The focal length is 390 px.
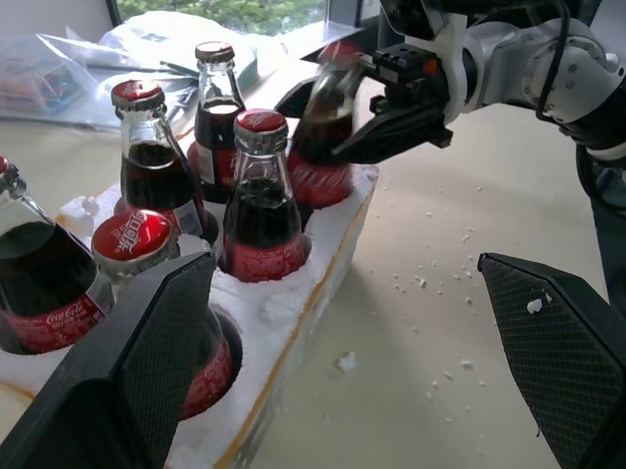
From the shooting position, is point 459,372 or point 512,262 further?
point 459,372

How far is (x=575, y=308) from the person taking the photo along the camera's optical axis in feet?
0.218

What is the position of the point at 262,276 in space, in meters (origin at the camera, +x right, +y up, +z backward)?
(-0.030, -0.023, -0.234)

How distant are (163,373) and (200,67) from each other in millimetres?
252

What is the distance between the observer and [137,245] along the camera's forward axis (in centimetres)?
13.0

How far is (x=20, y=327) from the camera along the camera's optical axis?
184 millimetres

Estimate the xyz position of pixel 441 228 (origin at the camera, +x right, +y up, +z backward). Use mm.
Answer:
(139, 10, -413)

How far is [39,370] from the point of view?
0.177 metres

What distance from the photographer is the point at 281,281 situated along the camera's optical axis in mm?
228

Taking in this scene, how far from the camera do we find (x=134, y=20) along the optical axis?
2.298 ft

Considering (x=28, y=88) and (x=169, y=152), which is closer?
(x=169, y=152)

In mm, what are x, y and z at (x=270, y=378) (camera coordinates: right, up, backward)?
(-20, -69, -189)

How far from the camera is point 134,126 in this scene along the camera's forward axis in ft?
0.709

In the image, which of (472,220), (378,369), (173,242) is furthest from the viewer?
(472,220)

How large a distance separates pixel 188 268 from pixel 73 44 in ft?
1.999

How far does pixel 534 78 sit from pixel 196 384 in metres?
0.301

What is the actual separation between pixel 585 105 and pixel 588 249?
194 mm

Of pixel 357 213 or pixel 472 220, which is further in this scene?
pixel 472 220

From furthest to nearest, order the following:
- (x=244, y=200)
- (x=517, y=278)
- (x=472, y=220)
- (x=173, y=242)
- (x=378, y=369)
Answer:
1. (x=472, y=220)
2. (x=378, y=369)
3. (x=244, y=200)
4. (x=173, y=242)
5. (x=517, y=278)

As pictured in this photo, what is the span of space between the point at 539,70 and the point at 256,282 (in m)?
0.250

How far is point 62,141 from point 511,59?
1.696 feet

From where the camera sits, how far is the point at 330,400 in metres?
0.272

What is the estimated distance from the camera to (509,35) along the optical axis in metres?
0.275
